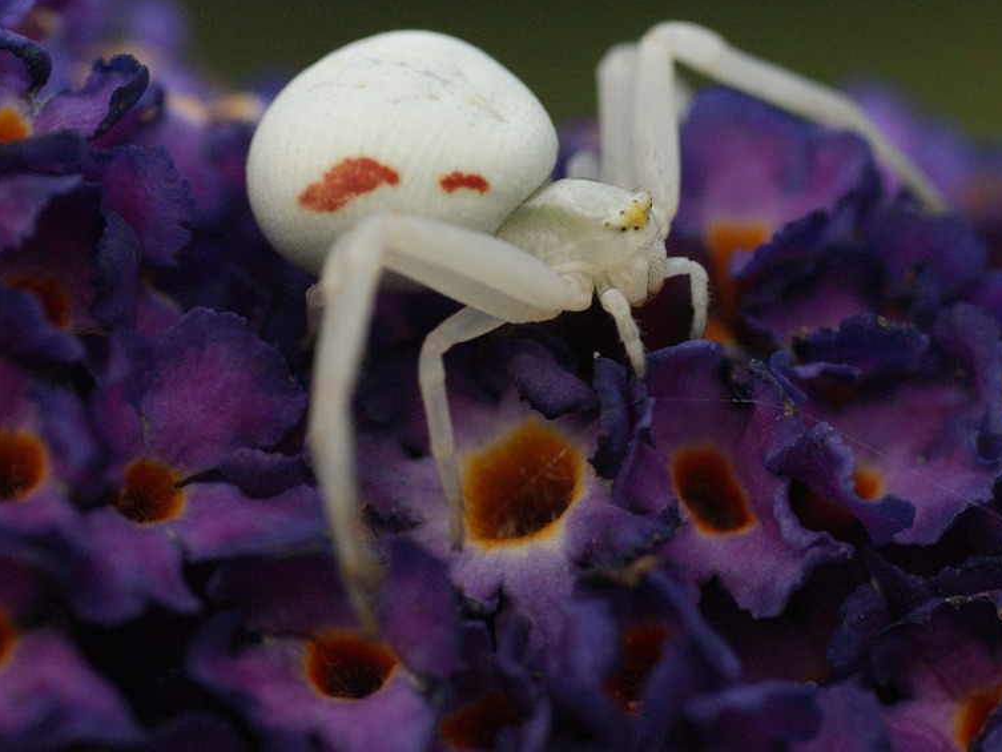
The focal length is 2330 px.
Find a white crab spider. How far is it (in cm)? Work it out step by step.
Position in the image: (482, 210)
Opposite edges: (313, 298), (779, 68)
Apparent size = √((779 − 313)² + (298 − 68)²) = 520 px
Actual size ≈ 1.3 cm
Distance = focal length × actual size / apparent size = 2330 × 1.3 / 520 = 5.8 cm
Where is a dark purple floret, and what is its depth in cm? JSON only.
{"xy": [721, 477], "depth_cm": 5.7}
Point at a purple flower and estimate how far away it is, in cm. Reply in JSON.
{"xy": [514, 489], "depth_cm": 5.6}
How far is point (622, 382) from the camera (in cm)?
5.5
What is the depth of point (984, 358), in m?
0.059
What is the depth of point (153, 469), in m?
0.053
